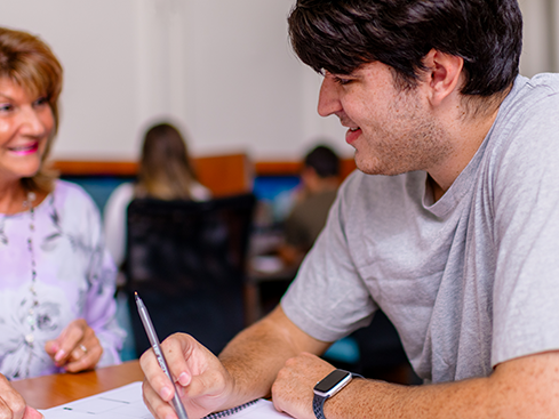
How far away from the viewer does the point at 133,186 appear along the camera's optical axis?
315 cm

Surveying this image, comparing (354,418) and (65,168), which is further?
(65,168)

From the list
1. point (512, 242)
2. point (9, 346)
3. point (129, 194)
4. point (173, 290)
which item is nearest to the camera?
point (512, 242)

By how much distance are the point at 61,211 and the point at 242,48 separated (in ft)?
11.8

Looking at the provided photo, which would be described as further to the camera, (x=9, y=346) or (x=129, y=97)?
(x=129, y=97)

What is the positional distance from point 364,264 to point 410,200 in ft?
0.46

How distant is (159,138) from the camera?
117 inches

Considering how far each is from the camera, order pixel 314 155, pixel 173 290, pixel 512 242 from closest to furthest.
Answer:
pixel 512 242 → pixel 173 290 → pixel 314 155

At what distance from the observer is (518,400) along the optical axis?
607mm

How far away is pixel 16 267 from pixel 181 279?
2.90 feet

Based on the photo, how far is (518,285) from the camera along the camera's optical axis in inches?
24.7

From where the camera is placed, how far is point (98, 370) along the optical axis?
3.58ft

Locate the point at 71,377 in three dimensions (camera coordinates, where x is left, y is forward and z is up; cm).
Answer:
(35, 104, -29)

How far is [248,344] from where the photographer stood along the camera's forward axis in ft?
3.46

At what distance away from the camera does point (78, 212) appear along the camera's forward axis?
1460mm

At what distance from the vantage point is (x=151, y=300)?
6.92 feet

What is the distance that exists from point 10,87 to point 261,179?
354cm

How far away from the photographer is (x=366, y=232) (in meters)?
1.06

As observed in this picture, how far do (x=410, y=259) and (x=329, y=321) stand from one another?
0.71 feet

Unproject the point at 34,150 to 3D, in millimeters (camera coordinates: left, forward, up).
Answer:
(542, 1364, 132)

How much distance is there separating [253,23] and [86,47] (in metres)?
1.55

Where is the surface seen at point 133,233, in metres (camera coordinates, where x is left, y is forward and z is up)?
(0.49, 2.04, -0.08)

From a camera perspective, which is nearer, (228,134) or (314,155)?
(314,155)
